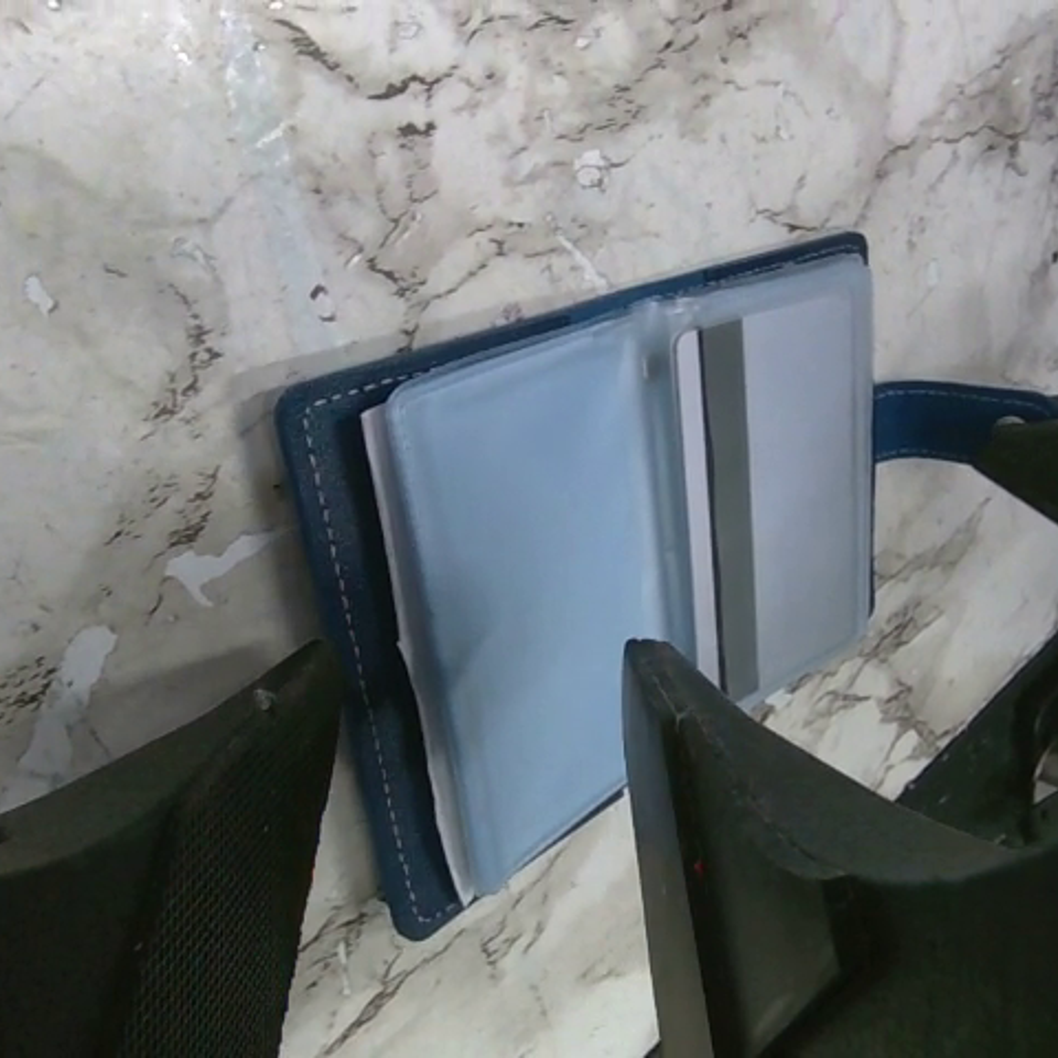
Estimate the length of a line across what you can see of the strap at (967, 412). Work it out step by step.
Real span ≈ 1.9 cm
Edge pixels: (967, 384), (967, 461)
Span in pixels = 461 - 384 = 77 px
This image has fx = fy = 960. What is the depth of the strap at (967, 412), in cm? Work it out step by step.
Distance from the camera = focal length * real span / span in pixels = 960 * 1.9 / 77 = 23.7 cm
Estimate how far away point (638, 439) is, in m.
0.182
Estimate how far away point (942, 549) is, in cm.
29.8
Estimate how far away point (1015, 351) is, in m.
0.302
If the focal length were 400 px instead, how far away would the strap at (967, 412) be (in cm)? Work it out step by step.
Distance from the camera = focal length * real span / span in pixels = 400 * 1.9 / 77 = 9.9 cm
